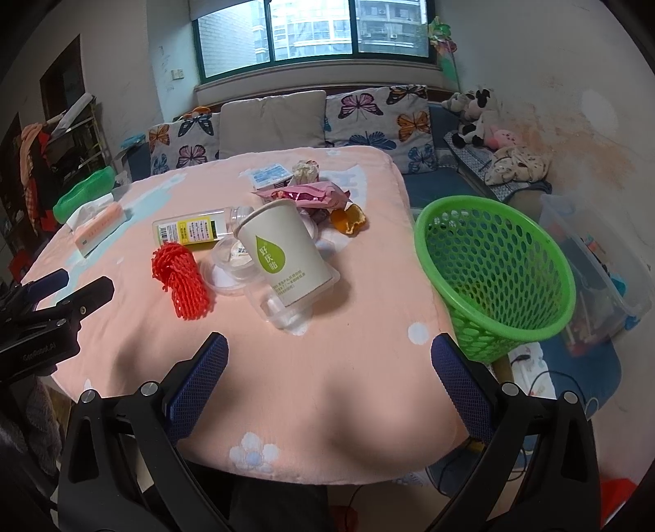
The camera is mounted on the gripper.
### Which of the paper cup or the pink wrapper would a ball rolled straight from the camera at constant speed hit first, if aimed at each in turn?
the paper cup

### Judging sizes from this photo as if everything were the same distance away, would you underestimate or overestimate the size of the paper cup relative to the pink wrapper?
overestimate

